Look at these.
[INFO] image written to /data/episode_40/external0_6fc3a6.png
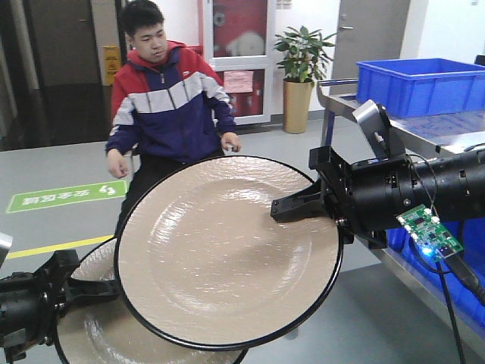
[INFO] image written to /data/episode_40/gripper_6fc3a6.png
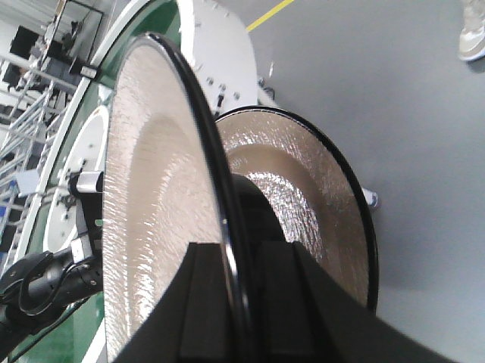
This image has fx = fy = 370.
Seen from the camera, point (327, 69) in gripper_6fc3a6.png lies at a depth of 65.1 inches.
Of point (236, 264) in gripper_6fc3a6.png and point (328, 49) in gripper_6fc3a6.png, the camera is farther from point (328, 49) in gripper_6fc3a6.png.
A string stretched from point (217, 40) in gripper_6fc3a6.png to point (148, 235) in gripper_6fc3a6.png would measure 29.3 inches.
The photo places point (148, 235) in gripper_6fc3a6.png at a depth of 9.0 inches.
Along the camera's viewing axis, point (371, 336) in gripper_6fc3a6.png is 2.7 inches out.
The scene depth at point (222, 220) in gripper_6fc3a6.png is 3.8 inches.
